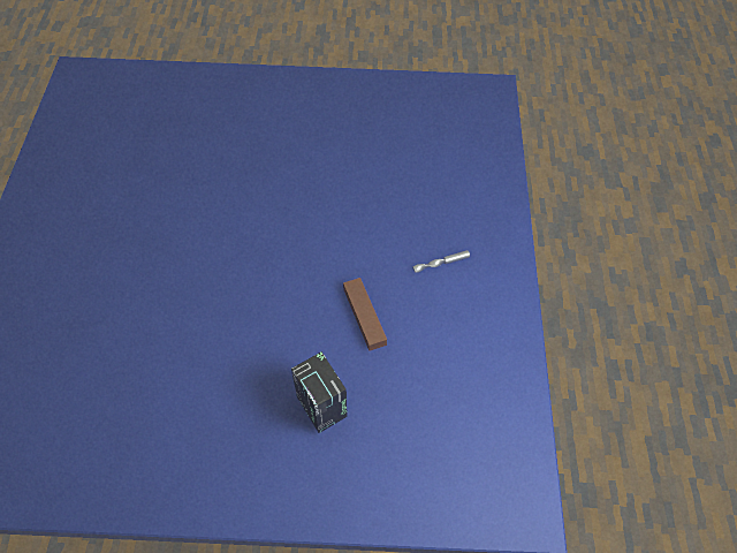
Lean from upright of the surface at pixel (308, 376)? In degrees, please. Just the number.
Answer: 90
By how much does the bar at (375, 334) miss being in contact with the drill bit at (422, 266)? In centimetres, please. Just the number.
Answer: 7.5
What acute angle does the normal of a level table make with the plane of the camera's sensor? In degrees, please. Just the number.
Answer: 59
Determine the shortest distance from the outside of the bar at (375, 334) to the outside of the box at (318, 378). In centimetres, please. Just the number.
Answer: 6.9
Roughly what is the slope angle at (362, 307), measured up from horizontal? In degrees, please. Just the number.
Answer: 1
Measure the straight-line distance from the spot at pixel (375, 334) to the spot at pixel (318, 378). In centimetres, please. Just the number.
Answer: 13.2
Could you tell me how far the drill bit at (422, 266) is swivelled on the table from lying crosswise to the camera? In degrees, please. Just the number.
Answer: 19
